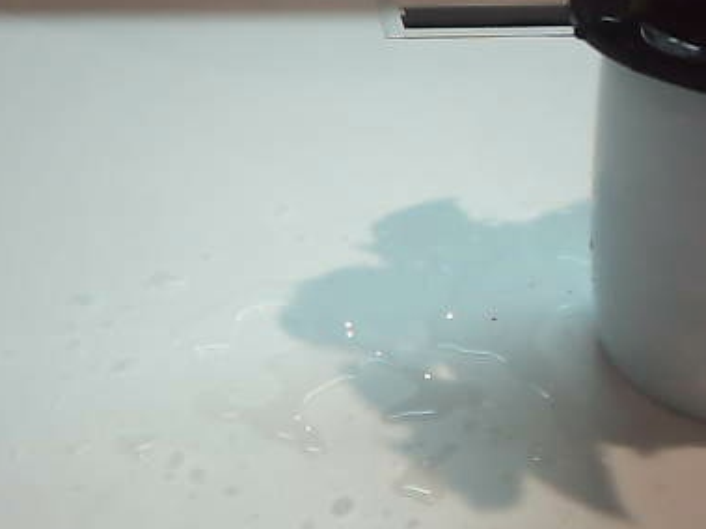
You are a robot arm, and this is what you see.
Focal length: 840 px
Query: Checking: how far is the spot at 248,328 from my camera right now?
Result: About 33.5 cm.
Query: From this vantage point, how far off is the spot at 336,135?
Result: About 48.3 cm.
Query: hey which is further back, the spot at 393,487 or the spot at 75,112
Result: The spot at 75,112.
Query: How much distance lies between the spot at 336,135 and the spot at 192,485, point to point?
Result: About 26.4 cm.
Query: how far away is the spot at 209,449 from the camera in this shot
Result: About 27.9 cm.
